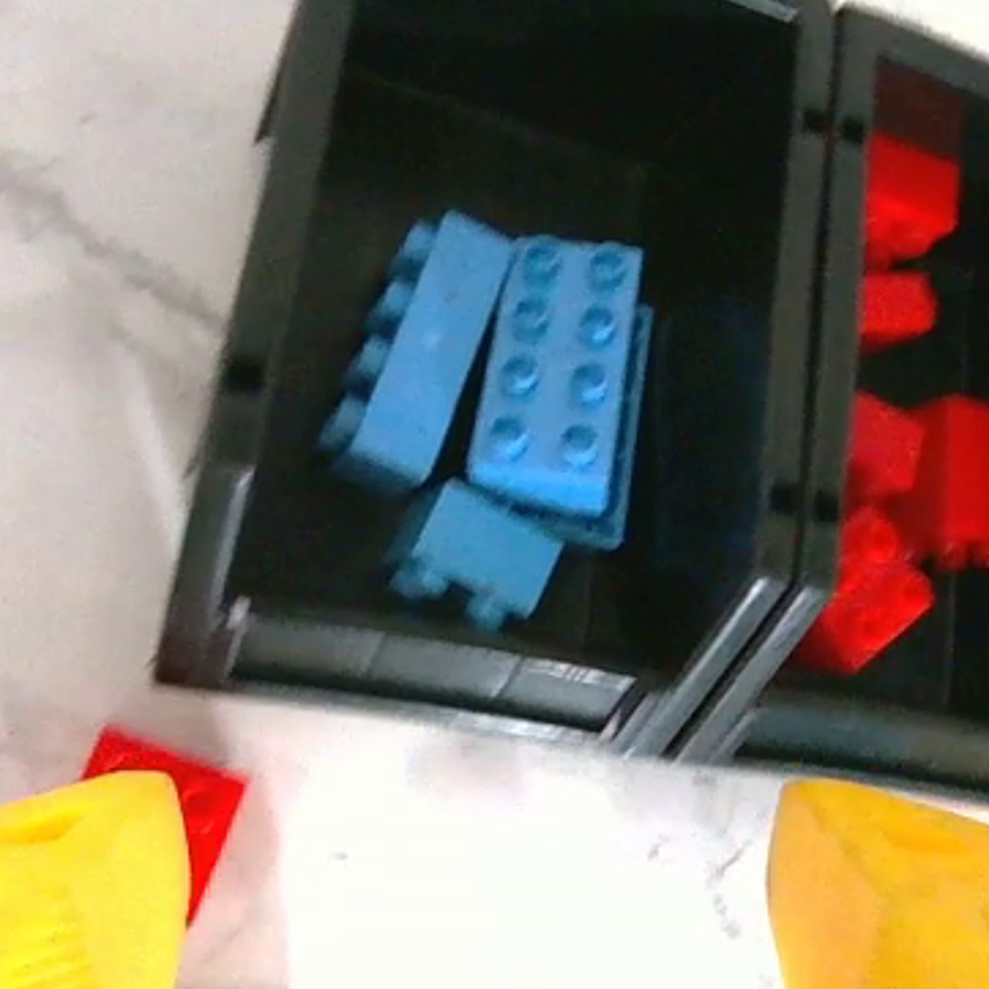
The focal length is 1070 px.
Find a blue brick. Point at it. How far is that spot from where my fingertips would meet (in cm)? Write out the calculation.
Where the fingertips would meet: pixel (479, 834), depth ≈ 9.5 cm
Blue brick: pixel (547, 422), depth ≈ 24.3 cm
Forward = object depth - fingertip depth = 24.3 - 9.5 = 14.8 cm
Right of the fingertips ≈ 1.7 cm
Down from the fingertips ≈ -4.8 cm
Total distance = sqrt(forward^2 + right^2 + down^2) = sqrt(14.8^2 + 1.7^2 + (-4.8)^2) = 15.7 cm
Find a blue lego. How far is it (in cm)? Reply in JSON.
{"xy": [383, 435], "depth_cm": 24.2}
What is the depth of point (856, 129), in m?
0.244
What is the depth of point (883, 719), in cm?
26.2
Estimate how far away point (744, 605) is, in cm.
22.2
